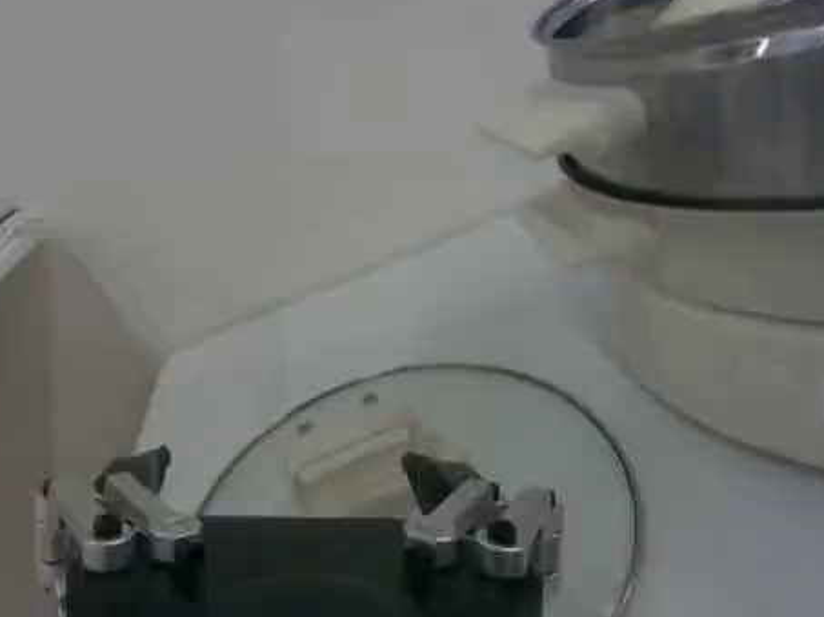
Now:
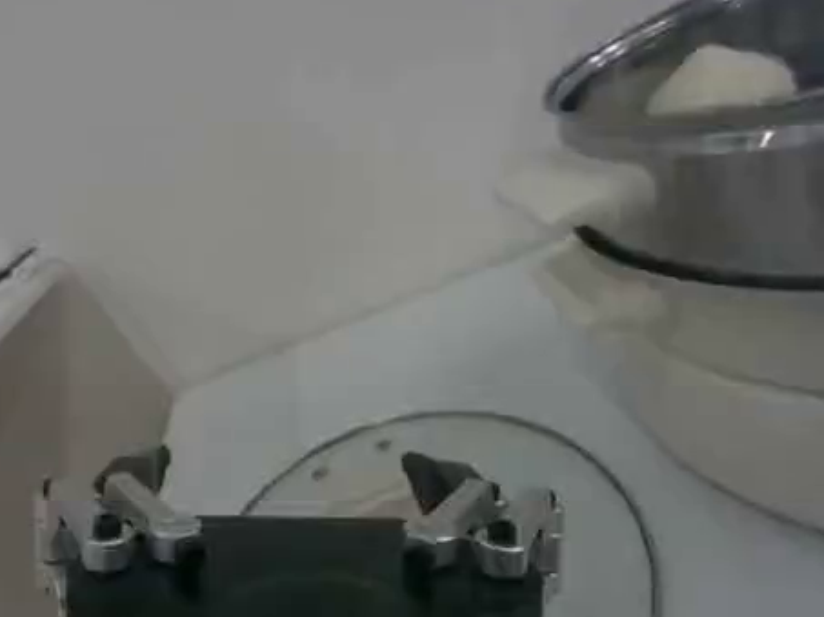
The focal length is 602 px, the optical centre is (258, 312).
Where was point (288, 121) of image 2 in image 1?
[274, 74]
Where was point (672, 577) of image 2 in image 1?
[656, 515]
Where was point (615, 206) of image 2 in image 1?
[603, 132]
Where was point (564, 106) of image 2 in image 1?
[555, 36]
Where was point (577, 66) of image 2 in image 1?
[568, 1]
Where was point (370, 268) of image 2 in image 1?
[358, 227]
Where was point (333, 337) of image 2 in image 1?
[322, 297]
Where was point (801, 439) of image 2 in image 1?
[787, 371]
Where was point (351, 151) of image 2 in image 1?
[339, 106]
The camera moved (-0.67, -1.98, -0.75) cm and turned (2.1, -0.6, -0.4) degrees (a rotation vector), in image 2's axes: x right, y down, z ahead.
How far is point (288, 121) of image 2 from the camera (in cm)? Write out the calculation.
Same point in image 1: (274, 74)
Lens distortion: small
Without the rotation = (274, 74) rotated by (-2.1, 0.6, 0.4) degrees = (282, 99)
Disparity in y = 99 − 121 = -22 px
Pixels from centre = 99 − 312 = -213 px
Depth = (focal length × move down − pixels from centre × move ahead) ÷ disparity = (602 × (-1.98) − (-213) × (-0.75)) ÷ (-22) = (-1191.96 − 159.75) ÷ (-22) = -1351.71 ÷ (-22) = 61.4 cm
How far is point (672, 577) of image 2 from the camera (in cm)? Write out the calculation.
Same point in image 1: (656, 515)
Lens distortion: small
Without the rotation = (656, 515) rotated by (-2.1, 0.6, 0.4) degrees = (669, 544)
Disparity in y = 544 − 577 = -33 px
Pixels from centre = 544 − 312 = 232 px
Depth = (focal length × move down − pixels from centre × move ahead) ÷ disparity = (602 × (-1.98) − 232 × (-0.75)) ÷ (-33) = (-1191.96 − (-174)) ÷ (-33) = -1017.96 ÷ (-33) = 30.8 cm
